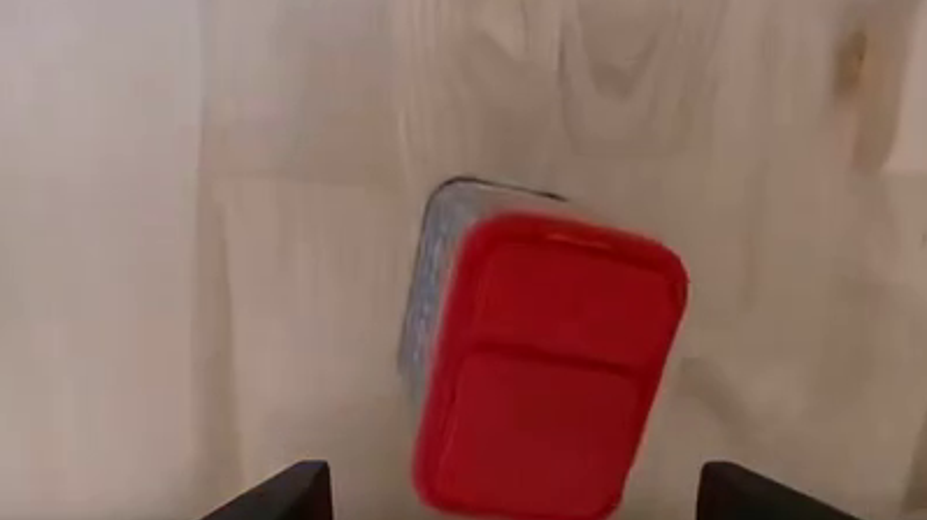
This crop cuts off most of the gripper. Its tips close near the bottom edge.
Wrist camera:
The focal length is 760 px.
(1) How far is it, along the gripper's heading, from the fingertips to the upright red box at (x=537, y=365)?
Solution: about 0.040 m
